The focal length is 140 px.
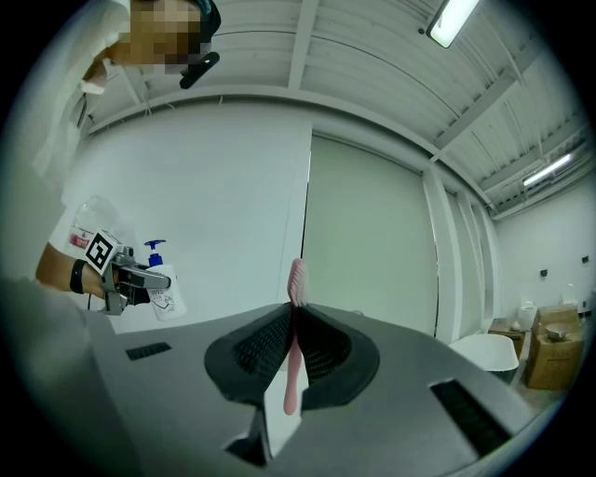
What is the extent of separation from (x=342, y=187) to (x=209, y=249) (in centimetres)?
105.3

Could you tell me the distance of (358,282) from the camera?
35.49 inches

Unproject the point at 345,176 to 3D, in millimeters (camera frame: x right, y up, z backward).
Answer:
(409, 526, -1146)

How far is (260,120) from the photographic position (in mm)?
985

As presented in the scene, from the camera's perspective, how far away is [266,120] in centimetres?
99.3

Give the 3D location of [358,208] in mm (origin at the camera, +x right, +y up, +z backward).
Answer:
(491, 229, -1075)

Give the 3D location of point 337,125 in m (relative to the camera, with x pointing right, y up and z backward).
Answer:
(0.379, 1.076, -1.127)

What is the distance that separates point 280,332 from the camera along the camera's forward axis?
0.088m

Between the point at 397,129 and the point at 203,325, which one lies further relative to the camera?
the point at 397,129

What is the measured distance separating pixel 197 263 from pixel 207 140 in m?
0.938

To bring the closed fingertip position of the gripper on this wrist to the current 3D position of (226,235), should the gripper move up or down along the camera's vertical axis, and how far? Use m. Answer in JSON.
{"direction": "up", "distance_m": 0.059}

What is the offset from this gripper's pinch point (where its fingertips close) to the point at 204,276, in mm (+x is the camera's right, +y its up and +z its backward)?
(-464, -147, -509)

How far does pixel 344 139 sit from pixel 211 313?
178.4 centimetres

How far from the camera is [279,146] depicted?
0.917 m

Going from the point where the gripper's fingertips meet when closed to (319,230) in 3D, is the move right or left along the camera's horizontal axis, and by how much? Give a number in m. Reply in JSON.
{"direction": "right", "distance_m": 0.156}

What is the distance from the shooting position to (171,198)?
2.260ft

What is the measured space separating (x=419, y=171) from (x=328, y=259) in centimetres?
174.9

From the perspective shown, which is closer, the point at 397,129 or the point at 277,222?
the point at 277,222

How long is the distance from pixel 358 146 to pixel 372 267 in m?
1.243

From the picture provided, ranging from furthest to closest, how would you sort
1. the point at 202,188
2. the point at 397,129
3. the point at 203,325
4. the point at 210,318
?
the point at 397,129, the point at 202,188, the point at 210,318, the point at 203,325

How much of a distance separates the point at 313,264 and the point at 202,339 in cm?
86.0

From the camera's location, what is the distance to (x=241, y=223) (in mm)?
721

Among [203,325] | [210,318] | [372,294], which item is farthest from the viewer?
[372,294]

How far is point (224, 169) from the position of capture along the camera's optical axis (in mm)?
802

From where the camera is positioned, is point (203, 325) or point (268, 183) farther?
point (268, 183)

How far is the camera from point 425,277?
1.008 m

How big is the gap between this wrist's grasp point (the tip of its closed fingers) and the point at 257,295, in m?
0.607
